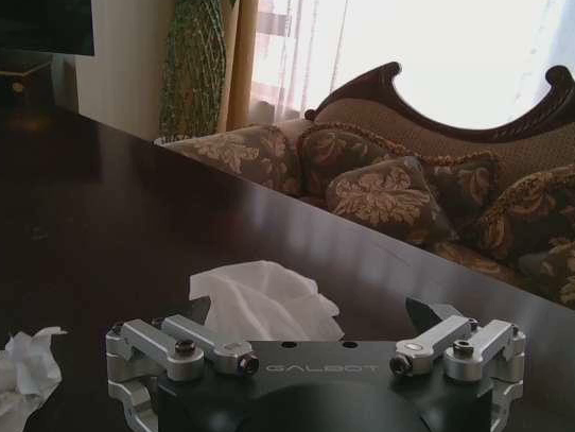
Q: What's the z-distance of point [4, 271] from the camera?
a. 0.1 metres
b. 0.5 metres
c. 0.3 metres
d. 0.2 metres
A: c
Q: Give me the range from the camera to point [105, 0].
a. 2.2 metres
b. 3.4 metres
A: a
Q: Is it the case that point [41, 85] lies farther from the camera than point [288, 283]?
a. Yes
b. No
A: a
